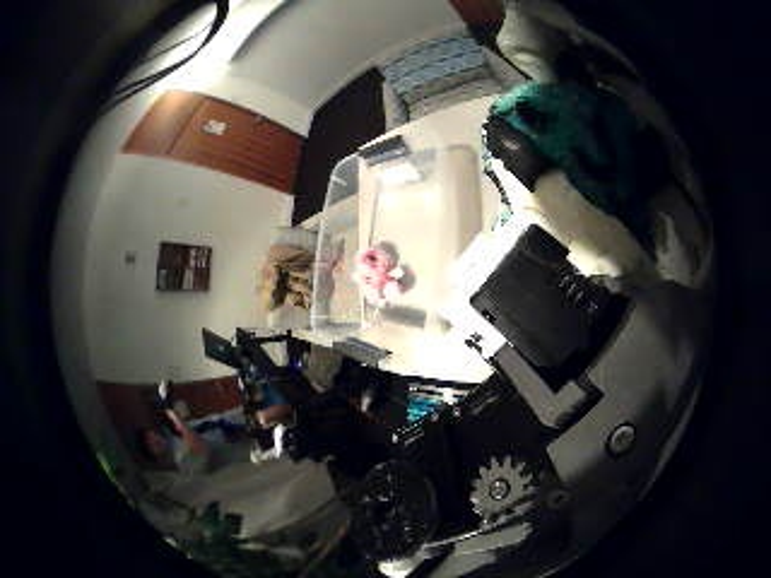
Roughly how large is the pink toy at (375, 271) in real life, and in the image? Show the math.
Real size ≈ 13.7 cm
Edge pixels: (361, 250), (392, 296)
Size in pixels = sqrt((392 - 361)^2 + (296 - 250)^2) = 55 px
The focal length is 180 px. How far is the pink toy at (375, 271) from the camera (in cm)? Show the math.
Depth = focal length * real size / size in pixels = 180 * 13.7 / 55 = 44.8 cm
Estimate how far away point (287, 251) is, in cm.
100.6
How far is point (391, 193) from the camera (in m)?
0.514
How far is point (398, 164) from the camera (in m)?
0.374
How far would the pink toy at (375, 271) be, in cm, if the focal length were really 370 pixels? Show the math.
Depth = focal length * real size / size in pixels = 370 * 13.7 / 55 = 92.2 cm
